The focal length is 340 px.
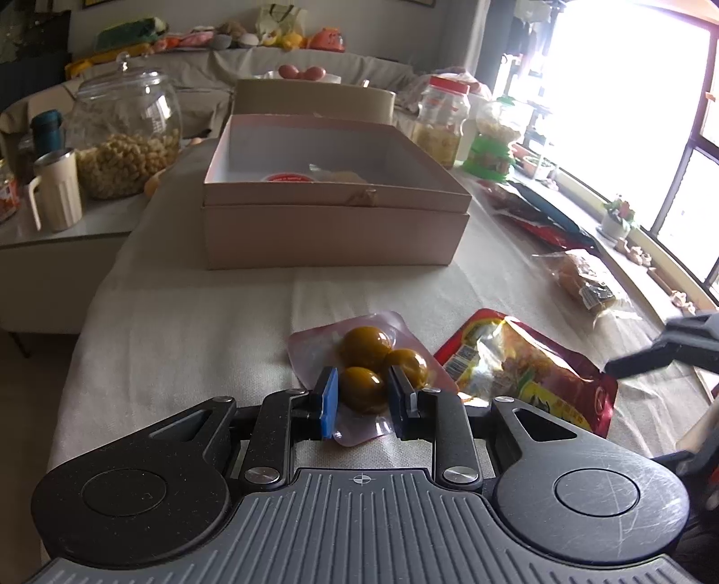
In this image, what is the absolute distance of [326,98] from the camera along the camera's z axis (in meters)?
0.404

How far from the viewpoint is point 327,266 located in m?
0.250

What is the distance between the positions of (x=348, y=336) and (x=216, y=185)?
12.3 cm

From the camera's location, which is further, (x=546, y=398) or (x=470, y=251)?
(x=470, y=251)

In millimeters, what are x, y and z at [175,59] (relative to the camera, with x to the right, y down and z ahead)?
(-1124, -1446, 1427)

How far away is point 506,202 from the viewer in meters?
0.413

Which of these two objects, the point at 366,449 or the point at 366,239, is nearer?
the point at 366,449

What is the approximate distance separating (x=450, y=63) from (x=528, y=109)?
1.916 m

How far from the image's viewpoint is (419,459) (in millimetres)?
145

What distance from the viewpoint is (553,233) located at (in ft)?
1.143

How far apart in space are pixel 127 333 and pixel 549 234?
41.8 centimetres

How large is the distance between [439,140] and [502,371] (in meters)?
0.406

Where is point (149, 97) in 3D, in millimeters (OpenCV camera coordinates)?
(-424, -402, 489)

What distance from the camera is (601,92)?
2.029 m

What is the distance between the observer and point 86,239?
438 mm

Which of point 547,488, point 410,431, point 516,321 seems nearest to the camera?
point 547,488

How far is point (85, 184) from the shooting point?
46.8 centimetres

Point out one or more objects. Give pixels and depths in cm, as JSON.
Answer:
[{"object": "egg pouch", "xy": [359, 360], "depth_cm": 15.9}]
